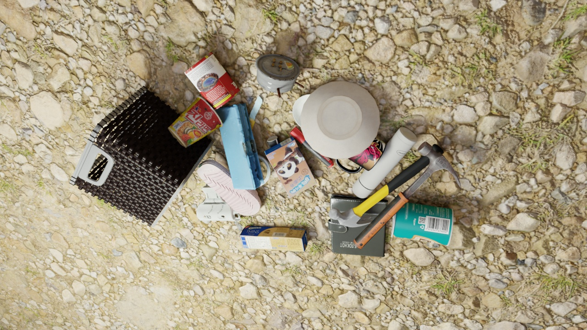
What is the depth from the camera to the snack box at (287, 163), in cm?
114.2
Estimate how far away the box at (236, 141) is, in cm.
114.1
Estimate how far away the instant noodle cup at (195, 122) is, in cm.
107.9
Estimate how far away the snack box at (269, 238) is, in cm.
131.8
